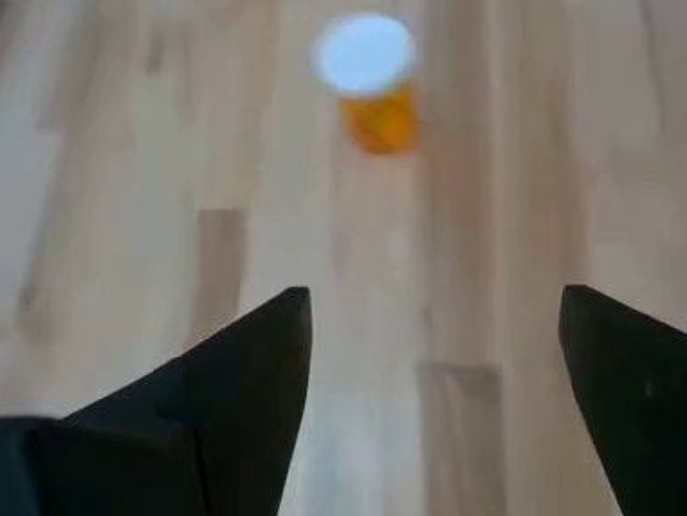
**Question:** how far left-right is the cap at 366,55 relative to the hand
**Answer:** Roughly 2.1 centimetres left.

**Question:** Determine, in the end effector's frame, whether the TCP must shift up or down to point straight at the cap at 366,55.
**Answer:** Shift up.

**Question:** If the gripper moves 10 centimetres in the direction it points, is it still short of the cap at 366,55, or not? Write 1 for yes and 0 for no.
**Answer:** 1

